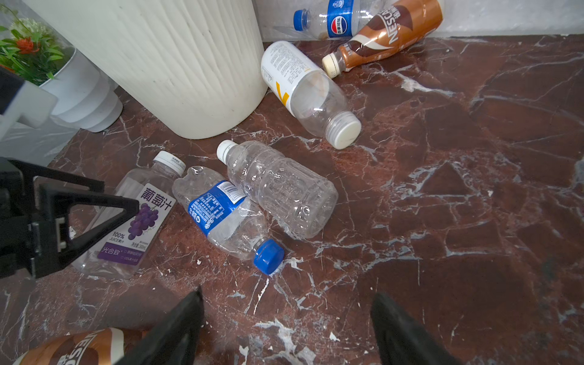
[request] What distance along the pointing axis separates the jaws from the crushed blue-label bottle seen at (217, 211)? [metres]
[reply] 0.135 metres
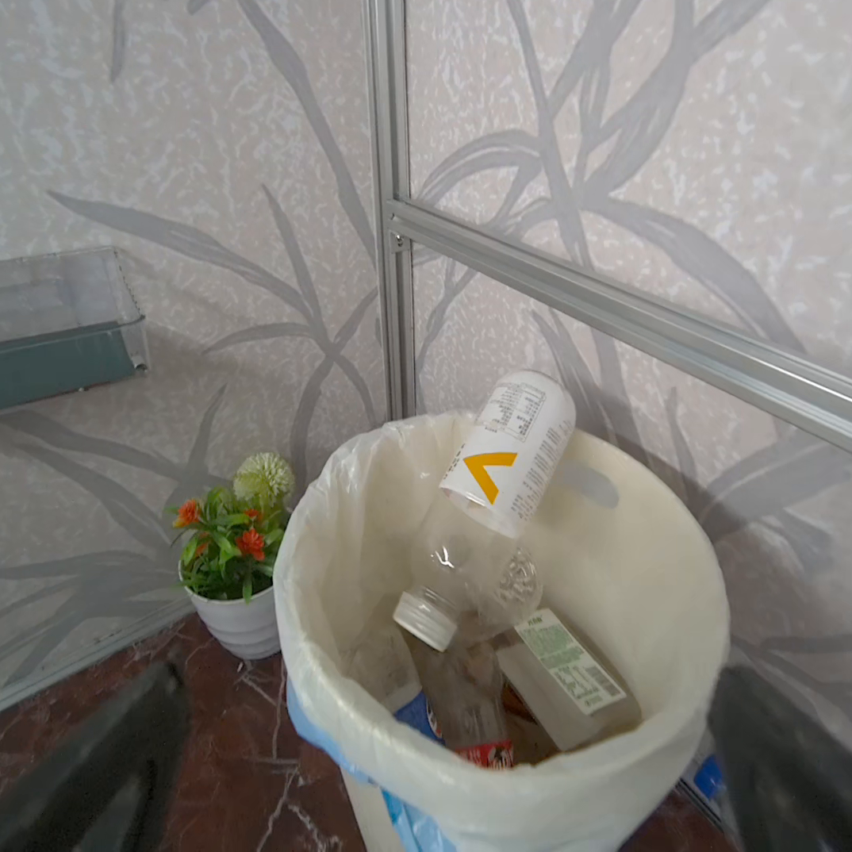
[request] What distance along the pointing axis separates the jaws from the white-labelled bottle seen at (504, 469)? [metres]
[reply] 0.240 metres
